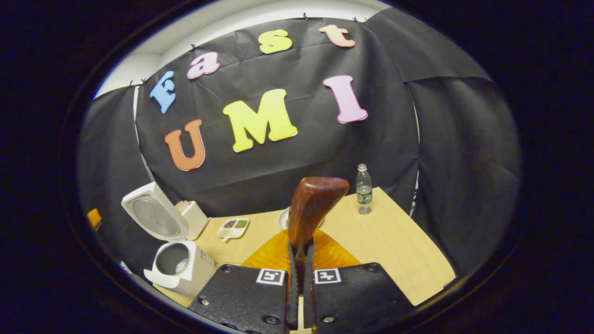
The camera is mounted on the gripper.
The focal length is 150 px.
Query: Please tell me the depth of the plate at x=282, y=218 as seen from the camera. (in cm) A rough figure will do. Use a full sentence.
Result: The depth at the plate at x=282, y=218 is 63 cm.
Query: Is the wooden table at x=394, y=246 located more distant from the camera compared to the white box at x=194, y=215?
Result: No.
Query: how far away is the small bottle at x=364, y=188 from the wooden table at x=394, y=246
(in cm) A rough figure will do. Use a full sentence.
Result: Going straight from the wooden table at x=394, y=246 to the small bottle at x=364, y=188 covers 26 cm.
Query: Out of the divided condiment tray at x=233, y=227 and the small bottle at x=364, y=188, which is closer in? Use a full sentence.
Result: The divided condiment tray at x=233, y=227 and the small bottle at x=364, y=188 differ in depth, and the closer of them is the small bottle.
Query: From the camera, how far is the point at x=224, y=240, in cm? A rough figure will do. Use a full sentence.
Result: The z-distance from the camera to the point at x=224, y=240 is 54 cm.
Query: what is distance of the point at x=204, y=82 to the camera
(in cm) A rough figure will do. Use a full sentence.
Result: Along the camera's viewing axis, the point at x=204, y=82 is 62 cm out.
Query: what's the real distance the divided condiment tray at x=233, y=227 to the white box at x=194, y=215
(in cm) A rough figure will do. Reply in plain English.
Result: Straight-line distance, the divided condiment tray at x=233, y=227 to the white box at x=194, y=215: 25 cm.
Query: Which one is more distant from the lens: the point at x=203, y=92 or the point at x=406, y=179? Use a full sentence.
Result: When the point at x=203, y=92 and the point at x=406, y=179 are compared by camera distance, the farther is the point at x=406, y=179.
